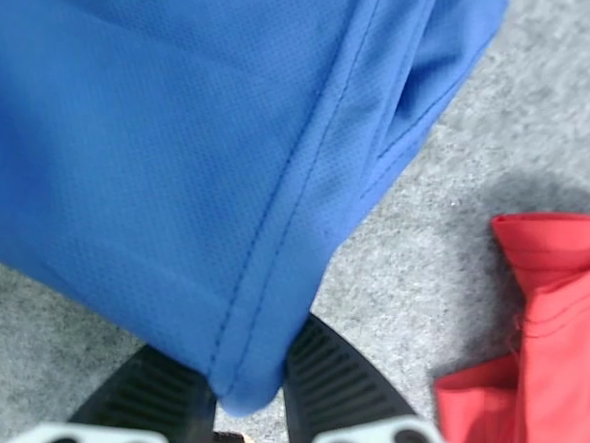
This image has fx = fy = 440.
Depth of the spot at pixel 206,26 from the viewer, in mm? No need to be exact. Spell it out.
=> one hundred ten millimetres
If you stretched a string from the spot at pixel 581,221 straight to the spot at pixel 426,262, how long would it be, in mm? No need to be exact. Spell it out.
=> fifty-two millimetres
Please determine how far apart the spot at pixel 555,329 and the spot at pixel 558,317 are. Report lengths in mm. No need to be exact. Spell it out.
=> five millimetres
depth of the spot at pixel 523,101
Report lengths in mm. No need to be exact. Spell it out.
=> one hundred fifty-five millimetres
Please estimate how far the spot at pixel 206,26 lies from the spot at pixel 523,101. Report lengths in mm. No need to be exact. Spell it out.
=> one hundred twelve millimetres
